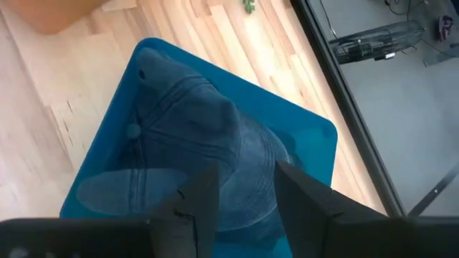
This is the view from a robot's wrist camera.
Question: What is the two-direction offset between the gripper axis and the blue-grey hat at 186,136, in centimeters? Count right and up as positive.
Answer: -5.3, -3.3

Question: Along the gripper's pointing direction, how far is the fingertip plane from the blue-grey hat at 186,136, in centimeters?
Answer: 12.1

